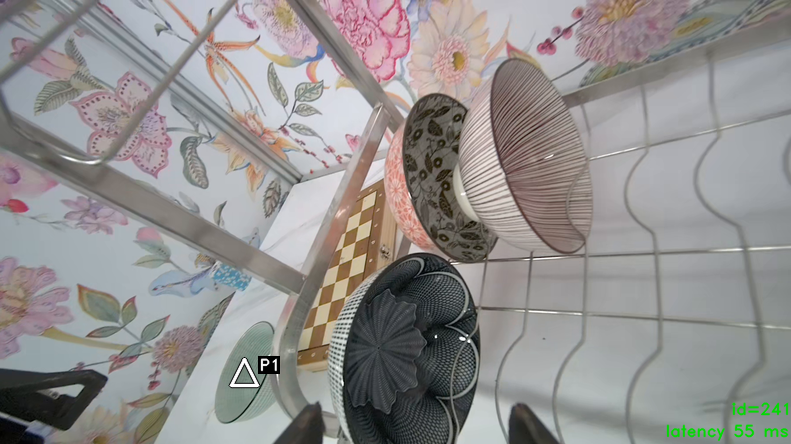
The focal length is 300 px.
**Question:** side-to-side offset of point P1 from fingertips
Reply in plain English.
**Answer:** Probably 22.6 cm left.

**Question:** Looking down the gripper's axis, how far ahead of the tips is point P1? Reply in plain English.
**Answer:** Still 23.6 cm.

